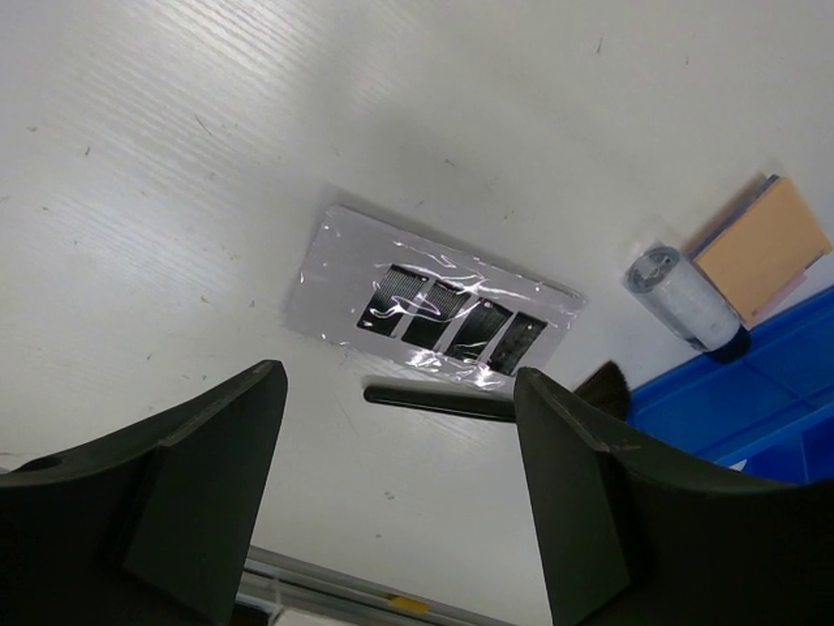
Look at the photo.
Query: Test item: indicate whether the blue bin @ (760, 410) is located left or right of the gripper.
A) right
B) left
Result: A
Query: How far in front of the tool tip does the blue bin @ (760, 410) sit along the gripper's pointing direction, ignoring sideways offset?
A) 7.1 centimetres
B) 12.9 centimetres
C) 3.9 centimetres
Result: A
